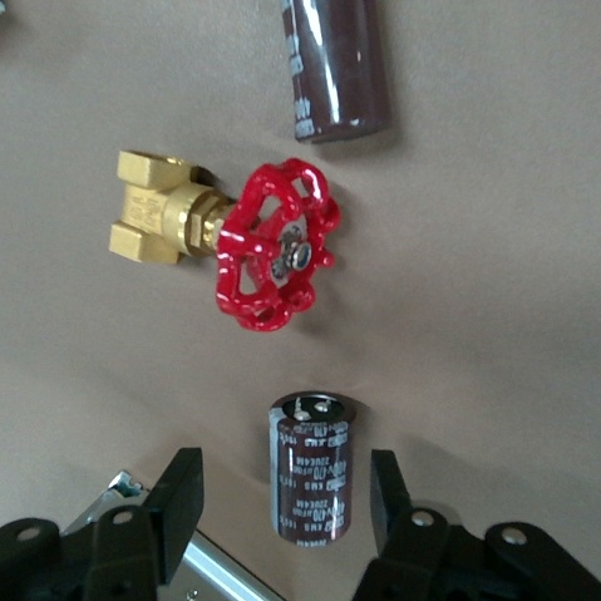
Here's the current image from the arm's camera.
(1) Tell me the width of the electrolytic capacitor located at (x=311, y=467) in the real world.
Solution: 0.028 meters
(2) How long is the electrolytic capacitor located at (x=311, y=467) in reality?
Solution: 0.052 meters
